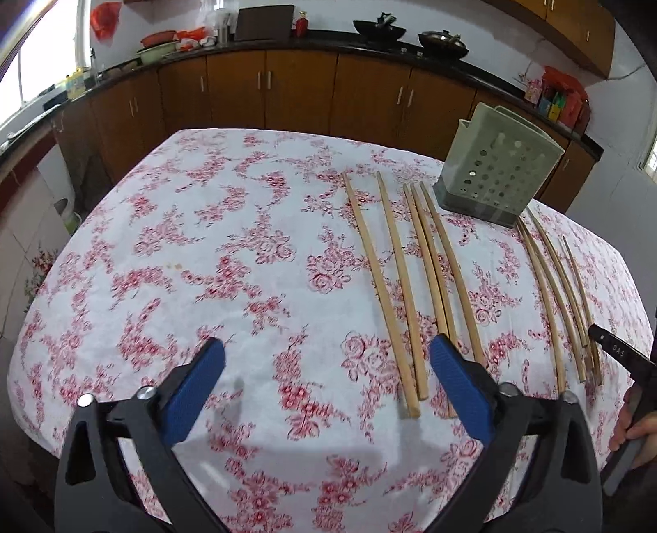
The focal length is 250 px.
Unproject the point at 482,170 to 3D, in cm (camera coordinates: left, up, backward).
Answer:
(-17.4, 10.9, -23.3)

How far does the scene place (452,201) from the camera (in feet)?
0.912

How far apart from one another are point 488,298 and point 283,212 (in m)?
0.219

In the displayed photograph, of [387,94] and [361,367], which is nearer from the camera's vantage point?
[361,367]

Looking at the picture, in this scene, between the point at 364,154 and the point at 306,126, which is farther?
the point at 306,126

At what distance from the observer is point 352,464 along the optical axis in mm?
118

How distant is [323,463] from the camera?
4.63 inches

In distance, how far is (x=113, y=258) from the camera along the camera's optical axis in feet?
0.607

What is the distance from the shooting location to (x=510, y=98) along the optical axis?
882 millimetres

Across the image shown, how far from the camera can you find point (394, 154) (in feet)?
1.148

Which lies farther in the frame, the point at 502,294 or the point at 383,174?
the point at 383,174

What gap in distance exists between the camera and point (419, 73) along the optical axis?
3.087ft

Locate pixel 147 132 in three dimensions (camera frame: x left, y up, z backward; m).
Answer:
(1.126, 0.839, -1.118)

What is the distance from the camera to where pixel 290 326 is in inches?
6.83

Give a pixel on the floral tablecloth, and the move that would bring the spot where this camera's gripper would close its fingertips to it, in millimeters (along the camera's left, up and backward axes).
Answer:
(205, 245), offset (110, 53, -78)

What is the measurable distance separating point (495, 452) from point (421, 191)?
0.307 meters

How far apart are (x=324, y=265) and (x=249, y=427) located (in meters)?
0.137

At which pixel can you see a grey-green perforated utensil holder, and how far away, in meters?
(498,172), 0.229 meters

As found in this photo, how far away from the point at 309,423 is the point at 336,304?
8.9cm
